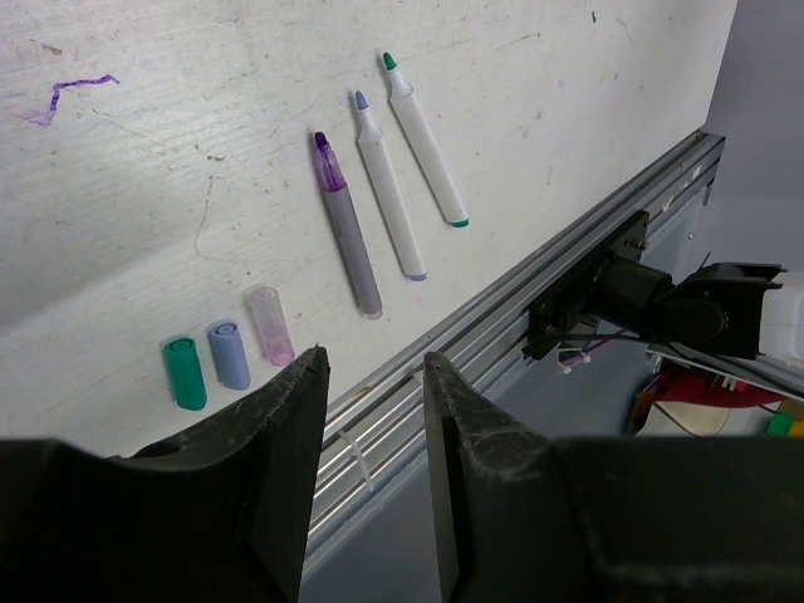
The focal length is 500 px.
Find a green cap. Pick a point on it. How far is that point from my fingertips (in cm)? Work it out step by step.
Where the fingertips would meet: pixel (374, 362), depth: about 14.9 cm
Green cap: pixel (184, 372), depth: about 20.2 cm
Forward = object depth - fingertip depth = 20.2 - 14.9 = 5.3 cm
Right of the fingertips: about -8.0 cm
Down from the fingertips: about 1.0 cm
Straight-line distance = sqrt(forward^2 + right^2 + down^2) = sqrt(5.3^2 + (-8.0)^2 + 1.0^2) = 9.6 cm
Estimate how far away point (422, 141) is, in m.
0.24
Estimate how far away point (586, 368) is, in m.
0.60
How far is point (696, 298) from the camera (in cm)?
39.1
